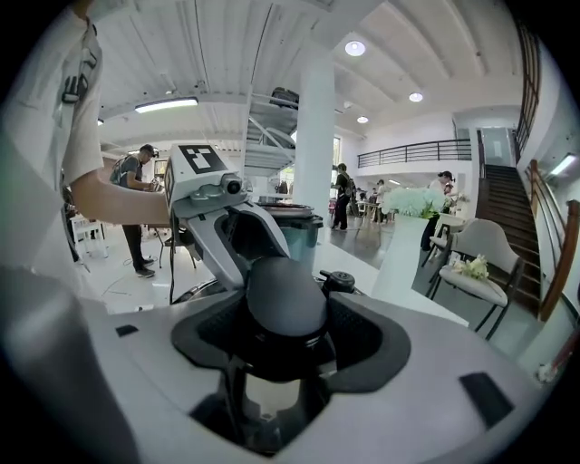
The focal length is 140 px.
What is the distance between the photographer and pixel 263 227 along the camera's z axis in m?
0.18

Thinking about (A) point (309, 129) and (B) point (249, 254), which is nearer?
(B) point (249, 254)

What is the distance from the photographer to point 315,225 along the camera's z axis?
12.26 inches

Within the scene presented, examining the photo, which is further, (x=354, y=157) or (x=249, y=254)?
(x=354, y=157)

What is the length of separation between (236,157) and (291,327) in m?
6.22

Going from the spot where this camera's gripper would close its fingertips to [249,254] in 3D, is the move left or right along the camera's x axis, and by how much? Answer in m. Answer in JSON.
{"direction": "left", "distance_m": 0.054}

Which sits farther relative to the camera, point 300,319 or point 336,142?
point 336,142

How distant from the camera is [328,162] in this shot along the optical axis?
3.286ft

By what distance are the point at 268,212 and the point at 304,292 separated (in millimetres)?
233

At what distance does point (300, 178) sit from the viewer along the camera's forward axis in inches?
40.20

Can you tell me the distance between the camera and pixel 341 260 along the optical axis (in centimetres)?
56.8

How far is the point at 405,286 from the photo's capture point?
0.25m

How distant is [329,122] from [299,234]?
1089 millimetres

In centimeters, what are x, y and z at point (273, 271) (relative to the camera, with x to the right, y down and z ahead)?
(-1.4, 3.7, 11.2)

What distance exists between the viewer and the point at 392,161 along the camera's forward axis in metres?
4.84

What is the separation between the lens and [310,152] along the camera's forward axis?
0.95 meters

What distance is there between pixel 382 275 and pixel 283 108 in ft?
4.77

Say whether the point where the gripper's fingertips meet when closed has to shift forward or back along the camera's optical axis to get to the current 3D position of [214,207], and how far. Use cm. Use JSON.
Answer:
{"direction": "forward", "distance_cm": 4.1}

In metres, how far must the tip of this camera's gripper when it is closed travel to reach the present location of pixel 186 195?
0.14

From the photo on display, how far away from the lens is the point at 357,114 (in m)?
4.52

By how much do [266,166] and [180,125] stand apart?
10.681 feet

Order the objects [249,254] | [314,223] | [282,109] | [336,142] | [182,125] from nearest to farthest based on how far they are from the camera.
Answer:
[249,254]
[314,223]
[282,109]
[182,125]
[336,142]

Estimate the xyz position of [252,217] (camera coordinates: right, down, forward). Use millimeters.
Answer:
(-50, -13, 183)

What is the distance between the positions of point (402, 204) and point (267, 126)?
176.1 centimetres

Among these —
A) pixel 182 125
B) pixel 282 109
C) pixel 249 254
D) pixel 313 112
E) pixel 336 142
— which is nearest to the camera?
pixel 249 254

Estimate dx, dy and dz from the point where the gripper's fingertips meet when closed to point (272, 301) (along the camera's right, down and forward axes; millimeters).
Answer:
(-3, -9, -31)

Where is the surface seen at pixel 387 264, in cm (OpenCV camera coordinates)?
(24.3, 9.1, 29.1)
